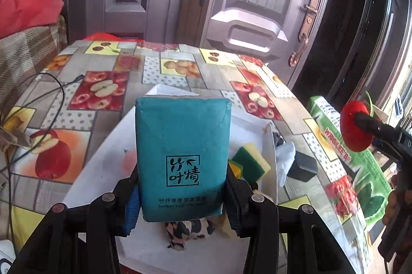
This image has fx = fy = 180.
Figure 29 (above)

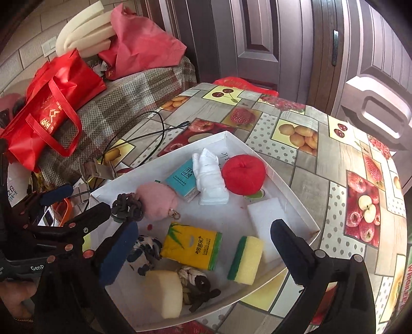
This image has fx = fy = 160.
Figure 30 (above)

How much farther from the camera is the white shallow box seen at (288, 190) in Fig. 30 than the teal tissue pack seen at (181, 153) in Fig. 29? 4.9 inches
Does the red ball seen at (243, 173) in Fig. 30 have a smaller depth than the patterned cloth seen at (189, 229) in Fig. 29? No
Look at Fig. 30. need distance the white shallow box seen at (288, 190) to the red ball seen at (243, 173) About 2.9 inches
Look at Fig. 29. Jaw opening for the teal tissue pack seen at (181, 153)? About 1.9 inches
